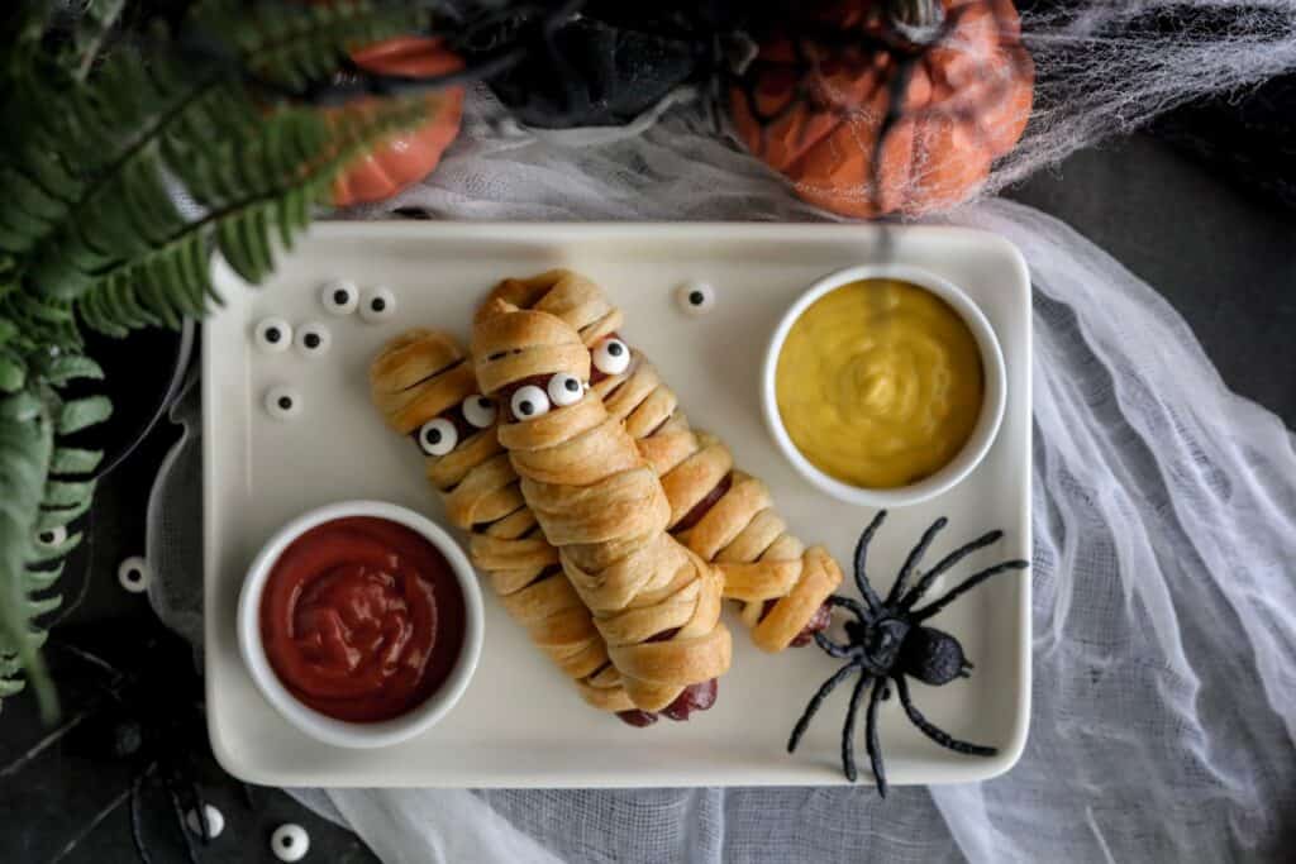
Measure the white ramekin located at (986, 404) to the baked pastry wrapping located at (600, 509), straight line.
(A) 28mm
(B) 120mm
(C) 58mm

(B)

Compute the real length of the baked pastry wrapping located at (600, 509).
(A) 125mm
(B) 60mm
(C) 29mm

(A)

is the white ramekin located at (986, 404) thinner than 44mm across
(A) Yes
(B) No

(B)

